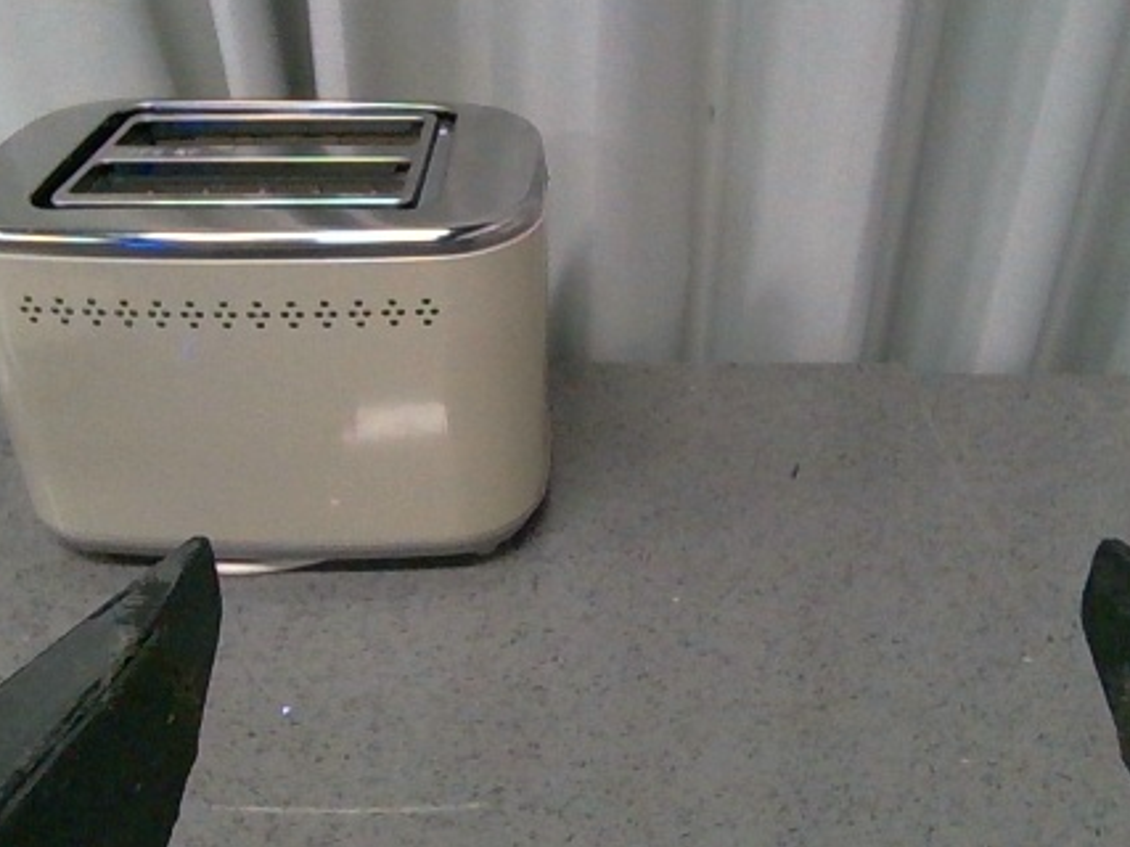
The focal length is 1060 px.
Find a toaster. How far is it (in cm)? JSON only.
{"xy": [258, 326], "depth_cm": 41.9}
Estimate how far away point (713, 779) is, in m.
0.400
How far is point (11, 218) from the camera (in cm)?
40.9
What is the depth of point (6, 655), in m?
0.455
